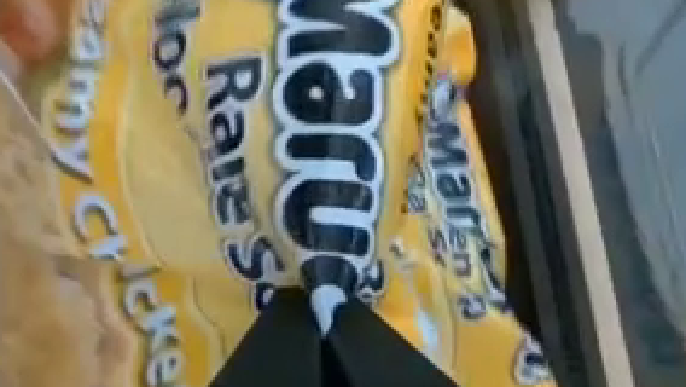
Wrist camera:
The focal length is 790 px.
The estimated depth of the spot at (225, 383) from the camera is 0.074m.
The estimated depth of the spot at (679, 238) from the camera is 0.218m.
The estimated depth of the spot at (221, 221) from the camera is 0.113m.
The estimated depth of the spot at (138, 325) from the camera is 0.125m.
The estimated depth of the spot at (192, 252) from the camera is 0.119m.
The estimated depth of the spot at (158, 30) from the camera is 0.122m.
